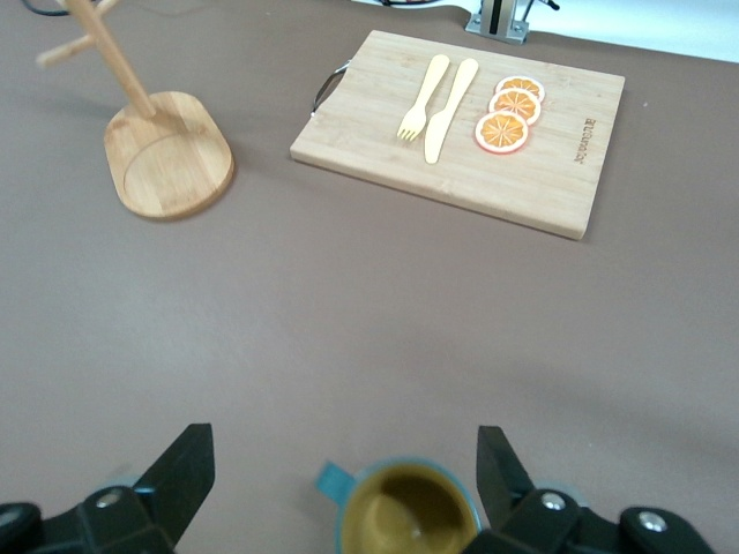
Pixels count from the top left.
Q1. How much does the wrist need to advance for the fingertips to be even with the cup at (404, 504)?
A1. About 0.10 m.

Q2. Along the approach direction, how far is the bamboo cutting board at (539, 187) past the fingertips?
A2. It's 0.30 m.

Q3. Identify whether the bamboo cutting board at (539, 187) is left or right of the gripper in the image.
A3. Right, I think.

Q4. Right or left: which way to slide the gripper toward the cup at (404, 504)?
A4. Easy: right.

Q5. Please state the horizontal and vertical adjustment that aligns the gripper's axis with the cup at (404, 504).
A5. The gripper should go 0.03 m right and 0.08 m down.

